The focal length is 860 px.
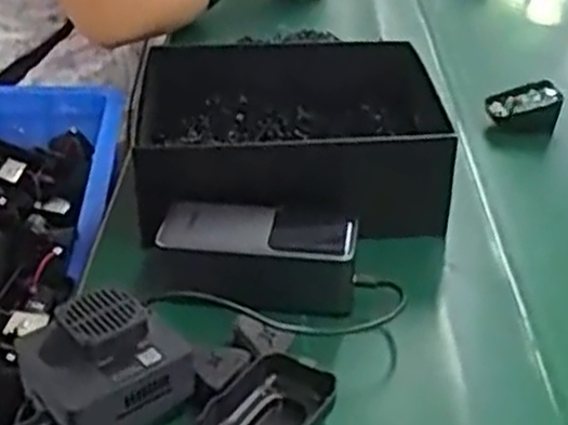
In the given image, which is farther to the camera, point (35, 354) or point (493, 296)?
point (493, 296)

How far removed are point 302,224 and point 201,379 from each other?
0.162 m

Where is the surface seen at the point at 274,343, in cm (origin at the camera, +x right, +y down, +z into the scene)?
(-0.6, 7.9, 52.7)

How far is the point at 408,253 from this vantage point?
637mm

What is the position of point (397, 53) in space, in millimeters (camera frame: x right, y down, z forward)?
(100, -139, 747)

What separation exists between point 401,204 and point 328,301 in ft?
0.351

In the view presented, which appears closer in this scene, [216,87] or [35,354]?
[35,354]

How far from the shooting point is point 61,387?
465 mm

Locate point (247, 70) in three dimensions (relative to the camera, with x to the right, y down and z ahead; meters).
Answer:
(-0.033, -0.129, 0.780)

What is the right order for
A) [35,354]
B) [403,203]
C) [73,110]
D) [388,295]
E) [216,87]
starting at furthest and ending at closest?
[73,110]
[216,87]
[403,203]
[388,295]
[35,354]

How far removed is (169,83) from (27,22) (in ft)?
1.192

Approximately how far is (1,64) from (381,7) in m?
0.523

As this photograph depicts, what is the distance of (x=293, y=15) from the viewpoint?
3.596 ft

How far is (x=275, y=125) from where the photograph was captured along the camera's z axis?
74.3 centimetres

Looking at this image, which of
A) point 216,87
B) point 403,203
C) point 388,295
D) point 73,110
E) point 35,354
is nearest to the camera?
point 35,354

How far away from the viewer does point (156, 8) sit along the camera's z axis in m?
0.959

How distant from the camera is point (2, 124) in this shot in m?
0.976

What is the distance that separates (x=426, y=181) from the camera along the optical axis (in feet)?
2.029

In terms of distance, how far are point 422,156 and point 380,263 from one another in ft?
0.273

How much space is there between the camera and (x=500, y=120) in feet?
2.731

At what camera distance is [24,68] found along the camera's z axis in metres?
1.046

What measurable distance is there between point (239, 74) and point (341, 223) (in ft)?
0.731

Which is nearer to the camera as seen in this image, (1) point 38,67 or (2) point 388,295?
(2) point 388,295
